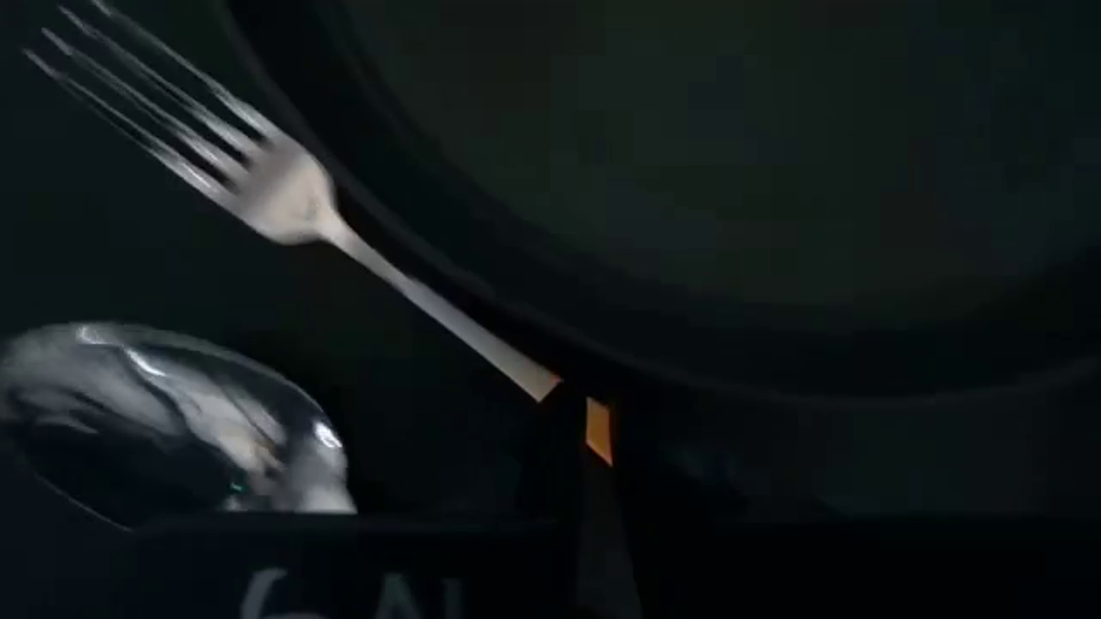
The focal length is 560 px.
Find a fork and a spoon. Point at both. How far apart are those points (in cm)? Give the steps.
Fork: pixel (246, 165), depth ≈ 11.8 cm
Spoon: pixel (155, 423), depth ≈ 11.4 cm
Offset in the image plane ≈ 5.7 cm
Depth offset = 11.8 − 11.4 = 0.4 cm
Distance = √(offset in the image plane² + depth offset²) = √(5.7² + 0.4²) = 5.7 cm
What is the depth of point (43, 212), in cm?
11.7
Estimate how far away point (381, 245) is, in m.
0.120
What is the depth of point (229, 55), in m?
0.120
